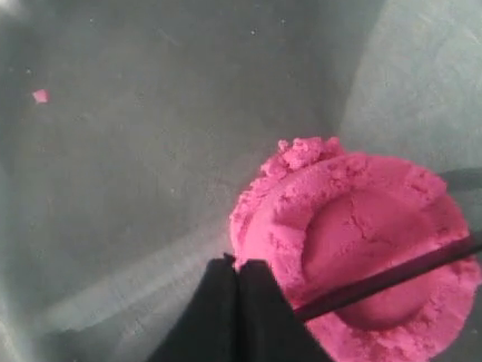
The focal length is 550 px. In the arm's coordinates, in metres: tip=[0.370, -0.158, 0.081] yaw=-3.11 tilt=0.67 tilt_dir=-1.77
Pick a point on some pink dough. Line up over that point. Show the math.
Pink dough: at (333, 216)
Where the gripper would land: (203, 305)
Gap right in the picture ≈ 0.035 m
Gap up in the picture ≈ 0.025 m
Picture right, in the arm's axes = (cos(yaw), sin(yaw)) = (cos(-3.11), sin(-3.11)) = (-1.000, -0.032)
Picture up, in the arm's axes = (-sin(yaw), cos(yaw)) = (0.032, -1.000)
Move = gap right × picture right + gap up × picture up = 0.035 × (-1.000, -0.032) + 0.025 × (0.032, -1.000) = (-0.034, -0.026) m
New position = tip + move = (0.370, -0.158) + (-0.034, -0.026) = (0.336, -0.184) m
Distance to move = √((-0.034)² + (-0.026)²) = 0.043 m
Lined up already (within 0.02 m)? 0.043 ≥ 0.02, so no
